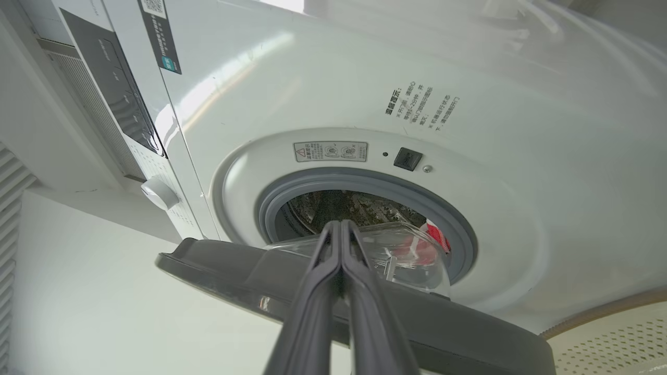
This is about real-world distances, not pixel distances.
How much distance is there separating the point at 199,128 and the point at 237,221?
176 millimetres

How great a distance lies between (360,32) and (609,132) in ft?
0.583

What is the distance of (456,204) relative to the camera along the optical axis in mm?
264

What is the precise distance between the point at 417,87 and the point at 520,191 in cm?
13.6

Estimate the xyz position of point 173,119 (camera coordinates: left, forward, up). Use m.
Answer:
(0.153, 0.248, 0.084)

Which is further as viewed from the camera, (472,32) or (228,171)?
(228,171)

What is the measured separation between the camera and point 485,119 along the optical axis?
6.94 inches

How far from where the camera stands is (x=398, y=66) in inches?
6.50

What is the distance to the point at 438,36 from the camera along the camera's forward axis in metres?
0.154

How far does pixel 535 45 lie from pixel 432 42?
0.067m

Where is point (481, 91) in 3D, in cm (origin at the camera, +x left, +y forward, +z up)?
(-9.8, 16.3, 7.4)

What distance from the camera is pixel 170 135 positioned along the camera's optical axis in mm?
266

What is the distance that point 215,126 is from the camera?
0.241 m

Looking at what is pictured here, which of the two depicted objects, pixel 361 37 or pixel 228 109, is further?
pixel 228 109

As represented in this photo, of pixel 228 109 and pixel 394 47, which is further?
pixel 228 109

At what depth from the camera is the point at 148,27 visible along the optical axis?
0.611 ft

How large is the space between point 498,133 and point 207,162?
0.918 ft

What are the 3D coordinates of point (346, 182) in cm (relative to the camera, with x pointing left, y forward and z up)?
(-1.7, 27.5, 2.6)

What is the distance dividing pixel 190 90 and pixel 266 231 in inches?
9.11

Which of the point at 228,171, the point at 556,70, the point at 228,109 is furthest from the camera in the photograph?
the point at 228,171

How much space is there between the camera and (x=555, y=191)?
0.207 meters

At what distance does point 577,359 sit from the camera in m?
0.367

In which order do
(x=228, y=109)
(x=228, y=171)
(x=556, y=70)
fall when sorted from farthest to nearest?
(x=228, y=171), (x=228, y=109), (x=556, y=70)
